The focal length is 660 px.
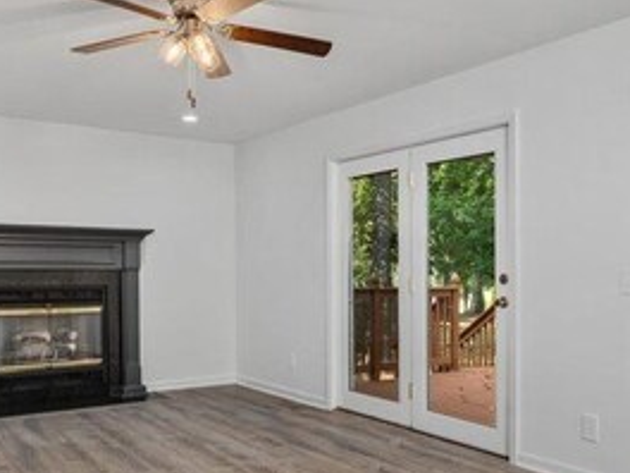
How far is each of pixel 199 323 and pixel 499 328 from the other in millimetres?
3366

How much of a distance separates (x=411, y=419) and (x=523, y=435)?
1080 mm

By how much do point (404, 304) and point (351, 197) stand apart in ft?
3.53

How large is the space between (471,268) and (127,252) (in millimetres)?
3138

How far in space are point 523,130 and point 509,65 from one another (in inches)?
16.5

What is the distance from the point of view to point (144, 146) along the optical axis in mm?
6299

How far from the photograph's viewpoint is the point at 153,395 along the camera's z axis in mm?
6014

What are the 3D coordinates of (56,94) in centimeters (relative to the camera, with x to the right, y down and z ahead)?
(-188, -102, 494)

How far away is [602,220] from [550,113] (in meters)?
0.71

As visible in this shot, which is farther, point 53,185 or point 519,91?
point 53,185

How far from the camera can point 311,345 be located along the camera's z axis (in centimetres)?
564

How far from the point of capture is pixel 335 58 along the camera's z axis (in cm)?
411

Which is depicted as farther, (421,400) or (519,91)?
(421,400)

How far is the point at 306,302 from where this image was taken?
5.71 meters

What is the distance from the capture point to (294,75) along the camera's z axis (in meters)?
4.44

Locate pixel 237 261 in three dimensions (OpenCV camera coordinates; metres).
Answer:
(-0.78, 0.27, 6.73)

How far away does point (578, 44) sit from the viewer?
3650 millimetres

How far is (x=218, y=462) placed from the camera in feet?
13.0

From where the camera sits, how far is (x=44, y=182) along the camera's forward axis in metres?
5.79

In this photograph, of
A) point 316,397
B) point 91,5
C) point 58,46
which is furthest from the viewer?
point 316,397

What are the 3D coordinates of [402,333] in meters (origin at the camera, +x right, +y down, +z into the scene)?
(0.65, 0.72, 4.83)

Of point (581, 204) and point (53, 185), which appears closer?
point (581, 204)

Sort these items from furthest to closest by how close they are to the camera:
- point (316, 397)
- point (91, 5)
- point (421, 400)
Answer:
1. point (316, 397)
2. point (421, 400)
3. point (91, 5)
